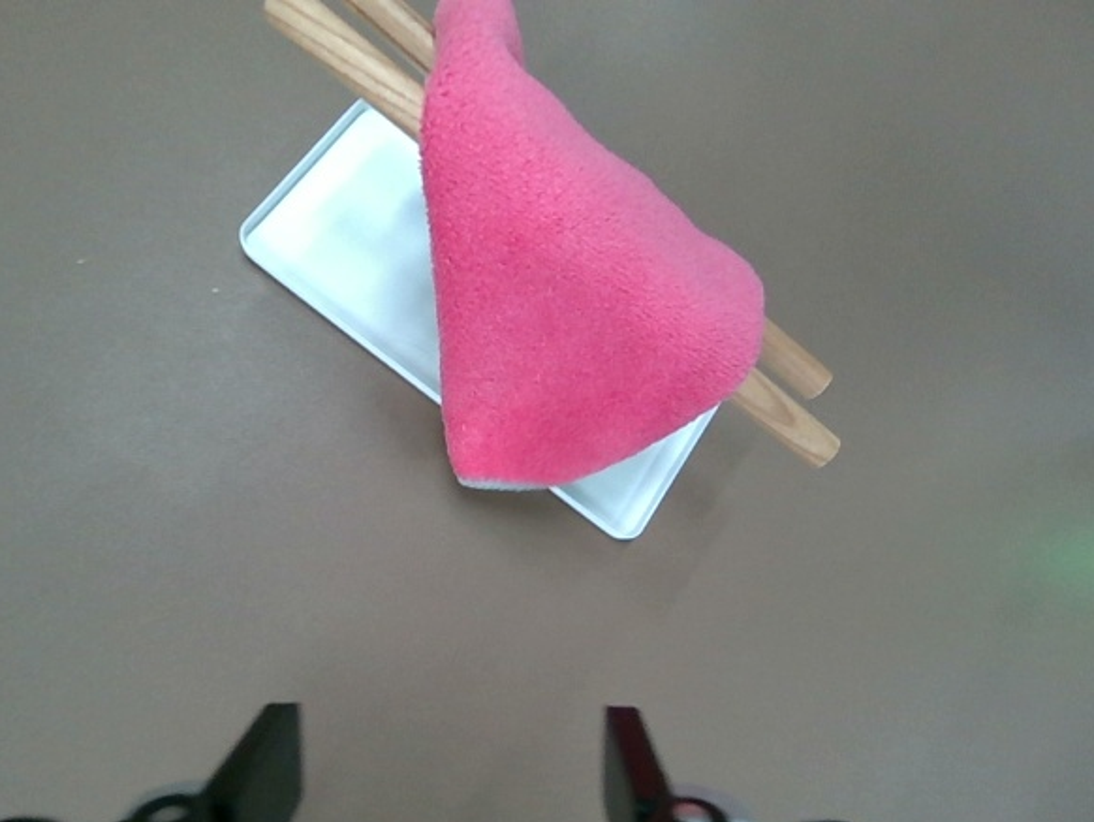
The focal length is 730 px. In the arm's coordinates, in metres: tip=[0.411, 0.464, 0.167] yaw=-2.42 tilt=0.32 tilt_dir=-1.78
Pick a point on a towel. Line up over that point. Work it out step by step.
Towel: pixel (598, 320)
Spot straight below the gripper: (382, 637)
Offset right in the picture ≈ 0.061 m
Offset up in the picture ≈ 0.114 m
Picture right, in the arm's axes = (cos(yaw), sin(yaw)) = (cos(-2.42), sin(-2.42)) = (-0.751, -0.661)
Picture up, in the arm's axes = (-sin(yaw), cos(yaw)) = (0.661, -0.751)
Move = offset right * picture right + offset up * picture up = 0.061 * (-0.751, -0.661) + 0.114 * (0.661, -0.751) = (0.030, -0.126) m
New position = tip + move = (0.411, 0.464) + (0.030, -0.126) = (0.441, 0.338) m
Length of the move = sqrt(0.030^2 + (-0.126)^2) = 0.130 m
Already lined up (within 0.02 m)? 0.130 >= 0.02, so no
